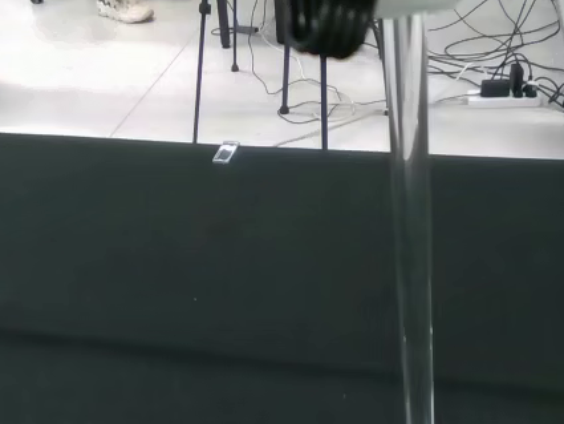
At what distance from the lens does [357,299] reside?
0.661 m

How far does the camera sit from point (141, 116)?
2.764 meters

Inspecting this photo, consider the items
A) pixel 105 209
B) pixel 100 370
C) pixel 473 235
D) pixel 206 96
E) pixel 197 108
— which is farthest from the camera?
pixel 206 96

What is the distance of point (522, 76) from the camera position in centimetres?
276.3

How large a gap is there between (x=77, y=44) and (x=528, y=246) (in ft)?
9.651

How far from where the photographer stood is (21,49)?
10.954 ft

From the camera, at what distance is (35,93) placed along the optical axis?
2967mm

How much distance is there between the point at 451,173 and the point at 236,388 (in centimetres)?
36.5

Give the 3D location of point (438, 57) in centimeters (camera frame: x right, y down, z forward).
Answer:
(58.4, -57.4, 307.2)

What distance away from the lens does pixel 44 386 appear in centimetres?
59.2

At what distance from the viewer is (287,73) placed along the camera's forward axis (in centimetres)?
272.3

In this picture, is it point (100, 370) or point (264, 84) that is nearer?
point (100, 370)

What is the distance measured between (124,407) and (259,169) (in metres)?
0.351

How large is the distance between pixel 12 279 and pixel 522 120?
217.7cm

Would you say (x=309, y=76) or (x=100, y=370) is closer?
(x=100, y=370)

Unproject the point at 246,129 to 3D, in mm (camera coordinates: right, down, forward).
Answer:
(-116, -266, 2634)

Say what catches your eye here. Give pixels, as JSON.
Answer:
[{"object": "rod", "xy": [414, 279]}]

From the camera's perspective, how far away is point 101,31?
349.3cm
